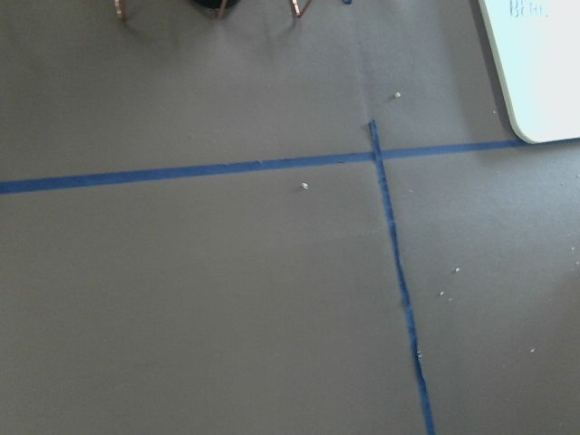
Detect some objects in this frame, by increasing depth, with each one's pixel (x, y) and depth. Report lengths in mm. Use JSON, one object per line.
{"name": "blue tape strip", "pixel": [14, 187], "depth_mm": 320}
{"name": "blue tape strip", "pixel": [431, 150], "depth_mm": 482}
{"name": "white plastic board", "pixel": [535, 43], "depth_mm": 582}

